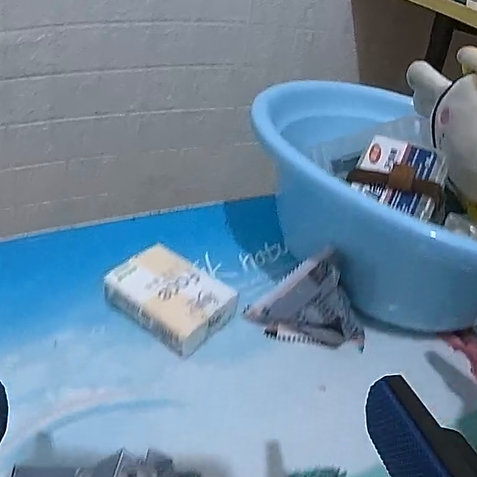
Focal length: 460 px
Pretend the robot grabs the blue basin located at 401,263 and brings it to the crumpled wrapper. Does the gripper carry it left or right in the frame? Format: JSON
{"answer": "left"}
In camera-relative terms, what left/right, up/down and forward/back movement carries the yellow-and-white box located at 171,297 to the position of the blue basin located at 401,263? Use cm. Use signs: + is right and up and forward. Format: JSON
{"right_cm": 11.8, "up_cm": 1.9, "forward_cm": -2.9}
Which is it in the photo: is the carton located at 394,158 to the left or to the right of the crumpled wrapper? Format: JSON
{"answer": "right"}
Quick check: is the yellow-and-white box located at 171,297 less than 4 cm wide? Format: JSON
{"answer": false}
